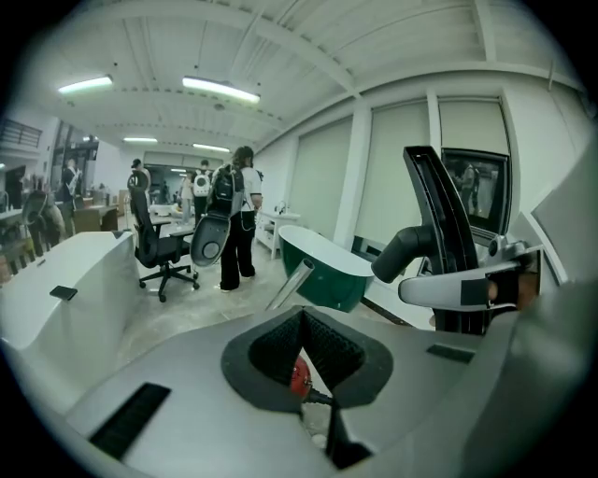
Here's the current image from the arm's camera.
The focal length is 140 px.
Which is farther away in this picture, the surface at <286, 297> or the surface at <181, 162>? the surface at <181, 162>
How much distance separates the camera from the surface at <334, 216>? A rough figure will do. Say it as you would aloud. two hundred twelve centimetres
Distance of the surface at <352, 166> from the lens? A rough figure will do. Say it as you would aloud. one hundred sixty-six centimetres
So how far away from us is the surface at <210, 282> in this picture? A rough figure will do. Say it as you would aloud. one hundred forty-two centimetres
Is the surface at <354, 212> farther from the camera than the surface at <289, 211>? no
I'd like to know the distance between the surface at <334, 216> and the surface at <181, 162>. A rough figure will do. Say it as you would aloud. five hundred fifty-three centimetres
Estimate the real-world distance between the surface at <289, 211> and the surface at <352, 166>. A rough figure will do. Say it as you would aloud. one hundred fifty-five centimetres
